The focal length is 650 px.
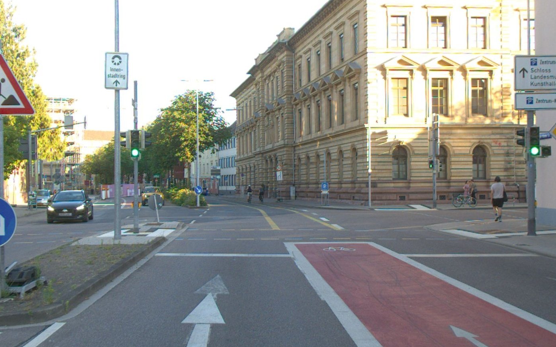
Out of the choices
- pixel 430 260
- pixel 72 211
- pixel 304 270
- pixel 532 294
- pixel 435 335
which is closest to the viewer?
pixel 435 335

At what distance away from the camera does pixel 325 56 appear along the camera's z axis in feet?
194

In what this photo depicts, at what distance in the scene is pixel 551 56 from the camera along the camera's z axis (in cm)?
2251

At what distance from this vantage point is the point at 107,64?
53.9ft

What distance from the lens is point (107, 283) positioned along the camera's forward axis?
9809 millimetres

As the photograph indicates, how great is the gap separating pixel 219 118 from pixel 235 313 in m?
50.8

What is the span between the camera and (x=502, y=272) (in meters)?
11.9

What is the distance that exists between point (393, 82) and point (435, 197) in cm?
940

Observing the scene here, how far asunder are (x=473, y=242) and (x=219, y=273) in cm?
886

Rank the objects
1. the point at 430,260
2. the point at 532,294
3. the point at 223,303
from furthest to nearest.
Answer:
the point at 430,260 → the point at 532,294 → the point at 223,303

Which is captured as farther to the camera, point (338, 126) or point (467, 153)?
point (338, 126)

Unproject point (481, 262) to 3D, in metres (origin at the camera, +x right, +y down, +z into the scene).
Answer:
(4.20, 1.74, 13.35)

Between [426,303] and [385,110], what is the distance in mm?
40936

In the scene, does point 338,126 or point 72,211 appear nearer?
point 72,211

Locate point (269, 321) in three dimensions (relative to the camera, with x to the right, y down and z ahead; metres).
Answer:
(-0.10, 1.61, 7.34)

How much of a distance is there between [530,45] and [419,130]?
84.2ft

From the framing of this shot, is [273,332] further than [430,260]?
No

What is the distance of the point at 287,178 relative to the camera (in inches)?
2747

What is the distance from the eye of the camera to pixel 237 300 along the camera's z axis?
8.62 m

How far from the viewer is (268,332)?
22.2ft

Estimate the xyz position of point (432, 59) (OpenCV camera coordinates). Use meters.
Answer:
(11.67, -8.19, 49.10)

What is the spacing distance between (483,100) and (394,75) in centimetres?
750

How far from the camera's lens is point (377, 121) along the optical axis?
48.5m
